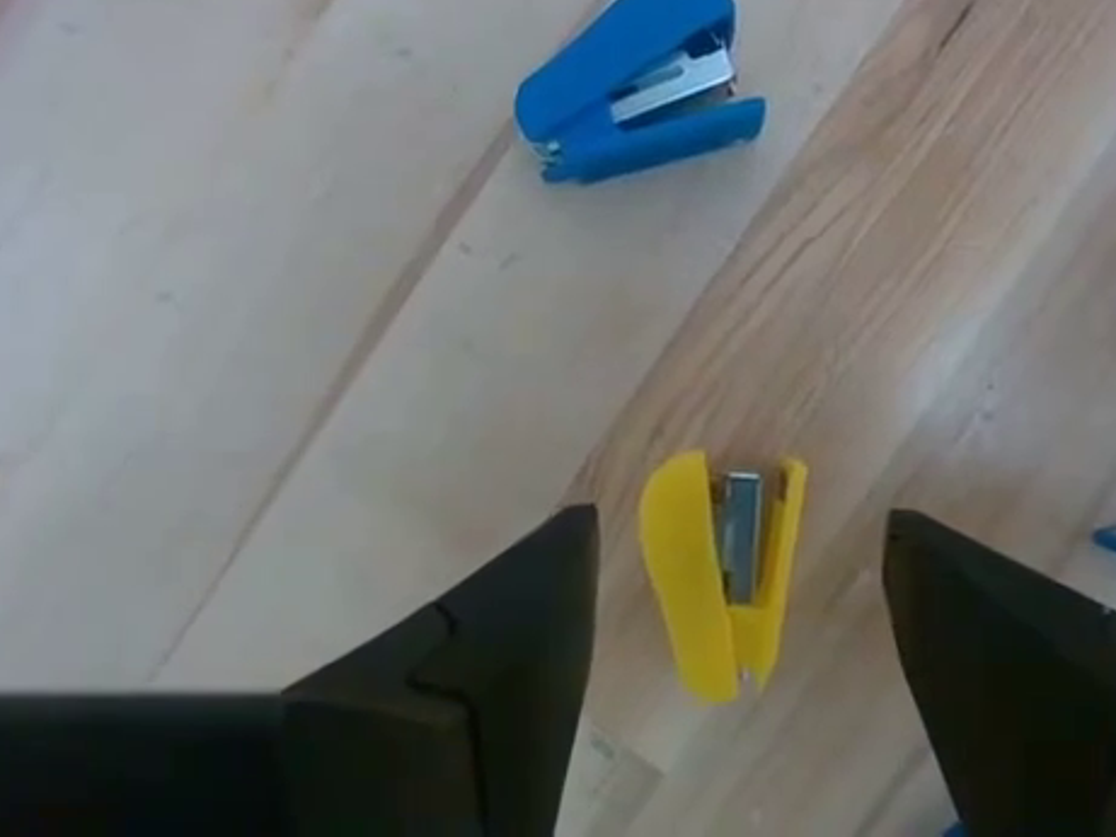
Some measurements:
estimated width of the yellow stapler at (720, 521) - 22 mm
the yellow stapler at (720, 521) major axis length - 35 mm
depth of the yellow stapler at (720, 521) - 126 mm
